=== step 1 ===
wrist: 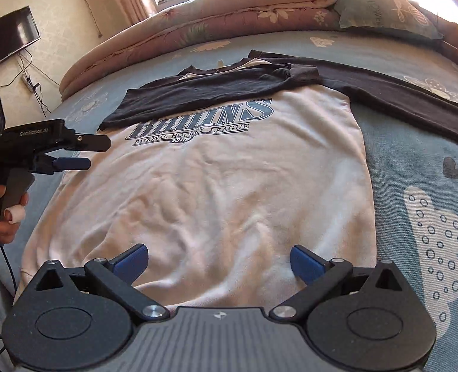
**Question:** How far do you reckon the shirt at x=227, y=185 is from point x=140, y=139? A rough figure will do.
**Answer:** About 19 centimetres

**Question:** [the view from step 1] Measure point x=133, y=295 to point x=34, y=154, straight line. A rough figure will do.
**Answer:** About 22 centimetres

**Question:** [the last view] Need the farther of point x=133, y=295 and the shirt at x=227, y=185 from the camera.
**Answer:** The shirt at x=227, y=185

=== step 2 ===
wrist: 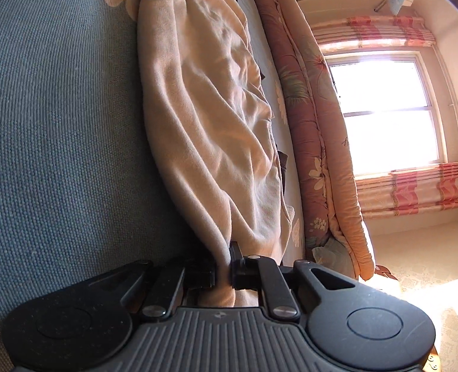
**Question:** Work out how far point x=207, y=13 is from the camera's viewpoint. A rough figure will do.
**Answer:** About 18 centimetres

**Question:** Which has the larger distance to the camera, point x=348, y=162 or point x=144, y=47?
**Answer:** Point x=348, y=162

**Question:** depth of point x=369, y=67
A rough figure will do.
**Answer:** About 196 centimetres

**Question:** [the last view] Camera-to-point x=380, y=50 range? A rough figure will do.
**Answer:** About 175 centimetres

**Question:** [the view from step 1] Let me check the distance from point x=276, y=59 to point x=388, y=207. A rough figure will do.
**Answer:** About 37 centimetres

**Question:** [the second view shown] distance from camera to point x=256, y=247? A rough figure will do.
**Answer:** About 16 centimetres

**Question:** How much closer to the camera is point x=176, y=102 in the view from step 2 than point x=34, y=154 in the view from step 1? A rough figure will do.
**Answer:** 5 centimetres

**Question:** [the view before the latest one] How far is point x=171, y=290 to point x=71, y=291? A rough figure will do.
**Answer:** About 10 centimetres

